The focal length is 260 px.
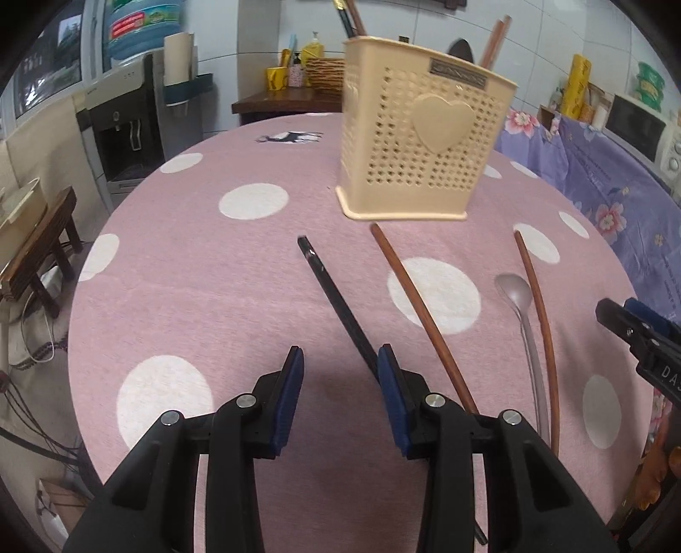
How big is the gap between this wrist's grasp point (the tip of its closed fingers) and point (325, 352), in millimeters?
17

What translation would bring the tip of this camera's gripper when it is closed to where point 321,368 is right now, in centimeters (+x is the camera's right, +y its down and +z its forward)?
(-1.0, 1.1, 0.7)

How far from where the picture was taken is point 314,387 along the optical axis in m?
0.130

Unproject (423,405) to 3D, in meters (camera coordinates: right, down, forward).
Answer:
(0.025, 0.037, 0.072)

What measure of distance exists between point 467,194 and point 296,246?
0.566ft

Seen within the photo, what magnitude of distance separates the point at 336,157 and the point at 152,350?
30.7 cm

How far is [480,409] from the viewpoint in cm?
12.4

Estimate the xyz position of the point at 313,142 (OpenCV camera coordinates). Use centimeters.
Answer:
(-4.3, -22.1, 35.8)

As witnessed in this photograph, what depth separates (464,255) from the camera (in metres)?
0.210

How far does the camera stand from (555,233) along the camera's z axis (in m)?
0.267

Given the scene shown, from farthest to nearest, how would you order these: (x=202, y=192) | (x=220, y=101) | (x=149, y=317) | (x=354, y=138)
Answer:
(x=220, y=101), (x=202, y=192), (x=354, y=138), (x=149, y=317)

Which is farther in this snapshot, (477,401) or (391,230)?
(391,230)

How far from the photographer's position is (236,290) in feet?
0.548

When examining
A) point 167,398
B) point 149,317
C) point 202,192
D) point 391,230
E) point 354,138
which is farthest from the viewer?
point 202,192

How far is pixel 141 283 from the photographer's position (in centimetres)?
16.3

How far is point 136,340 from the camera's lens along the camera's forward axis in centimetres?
13.2

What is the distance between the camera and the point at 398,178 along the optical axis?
0.201 m

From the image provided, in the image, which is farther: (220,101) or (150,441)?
(220,101)

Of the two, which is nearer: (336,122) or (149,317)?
(149,317)

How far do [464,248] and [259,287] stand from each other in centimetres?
17.6

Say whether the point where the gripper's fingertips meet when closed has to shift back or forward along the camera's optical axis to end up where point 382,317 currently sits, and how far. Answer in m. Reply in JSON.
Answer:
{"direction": "forward", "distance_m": 0.032}

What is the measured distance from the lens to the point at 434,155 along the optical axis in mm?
186

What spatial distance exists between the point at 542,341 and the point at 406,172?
6.96 inches

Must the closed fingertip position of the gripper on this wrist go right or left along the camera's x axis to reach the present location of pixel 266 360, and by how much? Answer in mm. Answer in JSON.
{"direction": "left", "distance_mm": 42}

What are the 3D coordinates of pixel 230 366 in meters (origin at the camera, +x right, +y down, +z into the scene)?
(-0.062, 0.045, 0.133)

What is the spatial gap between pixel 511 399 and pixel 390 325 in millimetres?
96

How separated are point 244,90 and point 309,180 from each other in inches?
30.31
